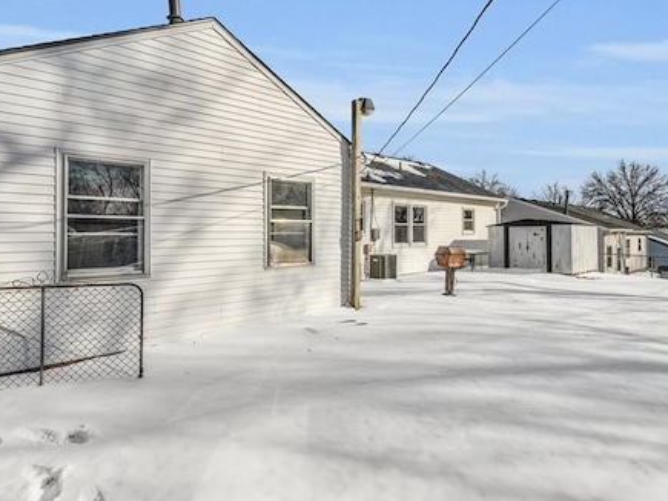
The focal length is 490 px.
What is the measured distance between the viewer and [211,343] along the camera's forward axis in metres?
6.91

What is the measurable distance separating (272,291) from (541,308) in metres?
5.48

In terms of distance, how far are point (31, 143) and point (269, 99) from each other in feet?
12.5

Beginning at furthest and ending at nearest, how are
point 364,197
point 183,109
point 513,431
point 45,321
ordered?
1. point 364,197
2. point 183,109
3. point 45,321
4. point 513,431

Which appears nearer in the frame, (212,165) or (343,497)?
(343,497)

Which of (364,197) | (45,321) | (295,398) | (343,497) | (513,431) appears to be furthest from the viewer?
(364,197)

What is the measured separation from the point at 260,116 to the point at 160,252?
289cm

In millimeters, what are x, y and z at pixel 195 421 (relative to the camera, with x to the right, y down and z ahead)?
(-1107, 1371, 4063)

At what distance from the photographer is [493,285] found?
13.8 m

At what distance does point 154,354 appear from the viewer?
642 centimetres

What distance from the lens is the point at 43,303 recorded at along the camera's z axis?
542 cm

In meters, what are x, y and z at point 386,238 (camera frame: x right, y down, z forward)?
(1.85, -0.42, 17.12)

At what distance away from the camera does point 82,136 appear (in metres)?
6.11

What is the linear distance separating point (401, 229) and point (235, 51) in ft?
36.0

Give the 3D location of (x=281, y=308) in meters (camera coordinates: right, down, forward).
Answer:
(-0.90, 0.99, 8.67)

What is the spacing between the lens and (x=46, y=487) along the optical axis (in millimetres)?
3154

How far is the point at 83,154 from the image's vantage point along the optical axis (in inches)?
241

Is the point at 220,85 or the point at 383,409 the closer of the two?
the point at 383,409

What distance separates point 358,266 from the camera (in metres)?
9.79

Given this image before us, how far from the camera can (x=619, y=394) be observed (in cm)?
463

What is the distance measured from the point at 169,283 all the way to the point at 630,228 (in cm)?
2967

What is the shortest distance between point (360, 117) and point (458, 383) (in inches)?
238

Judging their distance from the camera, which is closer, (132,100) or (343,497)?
(343,497)
